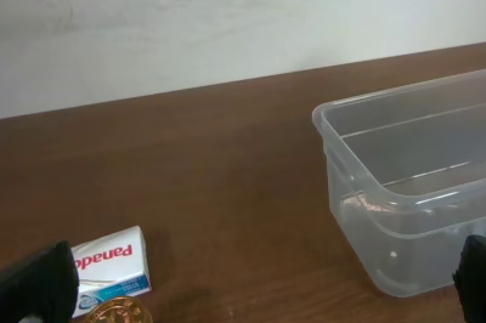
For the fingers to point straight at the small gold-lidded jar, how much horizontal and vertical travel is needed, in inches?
The planar move that aligns the end effector with the small gold-lidded jar is 3.3 inches left and 5.0 inches down.
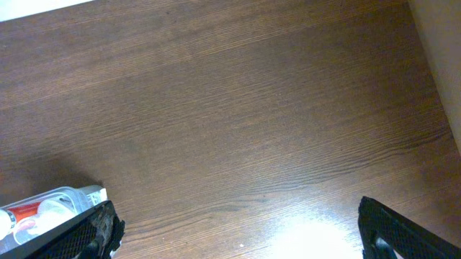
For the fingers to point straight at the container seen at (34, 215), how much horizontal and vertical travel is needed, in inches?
The planar move that aligns the end effector with the container is 8.9 inches left and 5.2 inches down.
